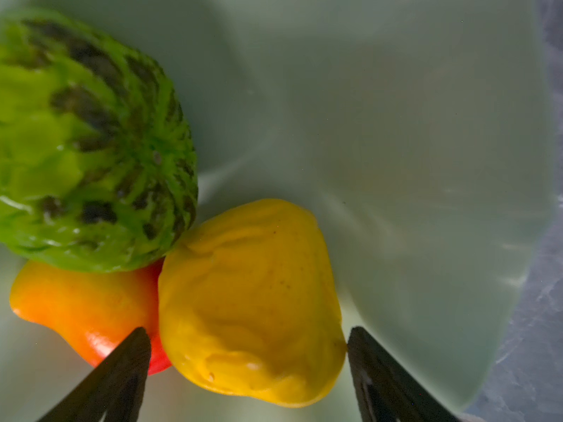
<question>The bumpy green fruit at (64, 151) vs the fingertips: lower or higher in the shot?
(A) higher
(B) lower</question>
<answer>(A) higher</answer>
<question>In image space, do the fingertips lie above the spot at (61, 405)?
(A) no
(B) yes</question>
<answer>(B) yes</answer>
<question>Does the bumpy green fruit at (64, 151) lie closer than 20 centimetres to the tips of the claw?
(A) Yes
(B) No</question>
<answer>(A) Yes</answer>
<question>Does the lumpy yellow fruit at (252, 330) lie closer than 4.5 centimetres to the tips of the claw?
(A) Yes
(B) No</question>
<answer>(A) Yes</answer>
